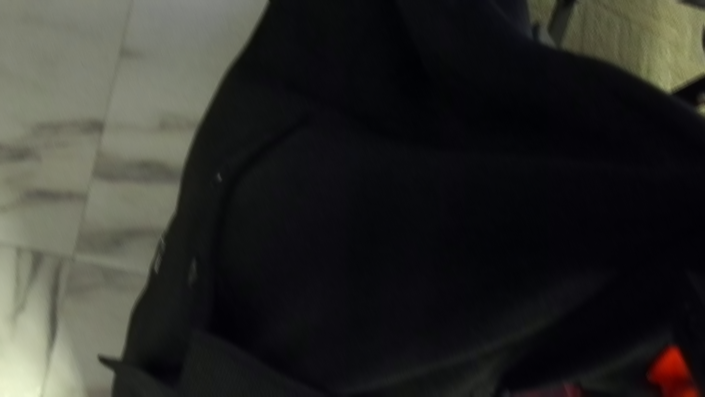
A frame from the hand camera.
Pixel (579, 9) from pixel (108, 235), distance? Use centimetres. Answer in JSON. {"answer_cm": 184.5}
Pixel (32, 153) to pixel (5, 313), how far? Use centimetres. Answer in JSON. {"answer_cm": 10.1}
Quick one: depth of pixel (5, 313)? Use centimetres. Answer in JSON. {"answer_cm": 48.8}
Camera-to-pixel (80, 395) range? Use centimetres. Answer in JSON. {"answer_cm": 49.5}
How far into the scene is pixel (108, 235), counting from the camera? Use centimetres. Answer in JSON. {"answer_cm": 52.5}
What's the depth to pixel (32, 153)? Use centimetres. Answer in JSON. {"answer_cm": 51.6}
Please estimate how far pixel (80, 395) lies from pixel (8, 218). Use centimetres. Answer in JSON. {"answer_cm": 11.7}
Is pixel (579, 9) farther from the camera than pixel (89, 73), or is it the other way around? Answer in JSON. {"answer": "pixel (579, 9)"}
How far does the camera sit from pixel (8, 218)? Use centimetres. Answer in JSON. {"answer_cm": 50.1}
